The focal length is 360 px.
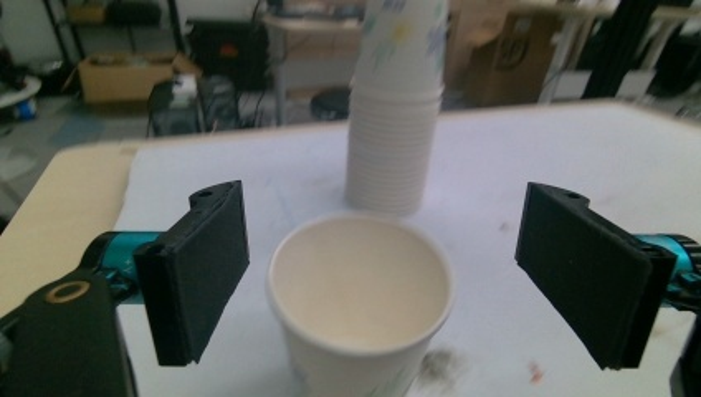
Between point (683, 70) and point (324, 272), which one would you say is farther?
point (683, 70)

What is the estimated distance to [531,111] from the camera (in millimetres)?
607

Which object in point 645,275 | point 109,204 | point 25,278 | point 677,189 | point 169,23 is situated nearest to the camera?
point 645,275

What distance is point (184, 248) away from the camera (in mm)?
69

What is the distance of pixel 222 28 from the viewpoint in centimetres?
244.8

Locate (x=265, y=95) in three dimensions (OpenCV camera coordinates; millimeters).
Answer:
(-635, -767, 2702)

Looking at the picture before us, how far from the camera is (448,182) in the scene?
366mm

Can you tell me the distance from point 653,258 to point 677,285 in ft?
0.043

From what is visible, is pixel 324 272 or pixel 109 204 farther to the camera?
pixel 109 204

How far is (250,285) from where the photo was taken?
229 millimetres

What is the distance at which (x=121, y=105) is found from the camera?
2186mm

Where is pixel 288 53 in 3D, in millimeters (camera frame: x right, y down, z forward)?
(-309, -725, 1813)

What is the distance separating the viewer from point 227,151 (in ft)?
1.297

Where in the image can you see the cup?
(361,301)

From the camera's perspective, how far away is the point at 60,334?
51 millimetres

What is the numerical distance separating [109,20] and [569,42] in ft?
9.355

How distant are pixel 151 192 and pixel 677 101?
407.1 centimetres

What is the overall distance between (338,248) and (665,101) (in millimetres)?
3998
